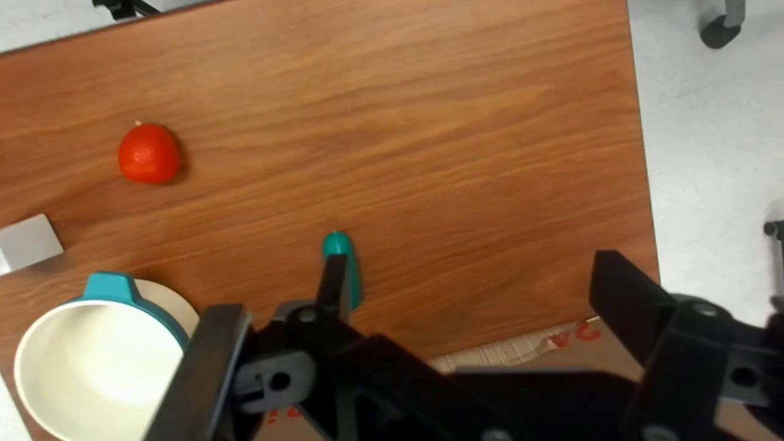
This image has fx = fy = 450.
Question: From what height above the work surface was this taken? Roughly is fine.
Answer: 38 cm

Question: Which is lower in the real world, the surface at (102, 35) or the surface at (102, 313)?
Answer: The surface at (102, 35)

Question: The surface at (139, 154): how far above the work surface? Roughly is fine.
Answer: 3 cm

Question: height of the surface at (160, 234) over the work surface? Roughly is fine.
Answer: 0 cm

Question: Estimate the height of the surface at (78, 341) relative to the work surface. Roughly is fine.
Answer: 2 cm

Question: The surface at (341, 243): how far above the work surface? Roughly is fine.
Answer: 2 cm

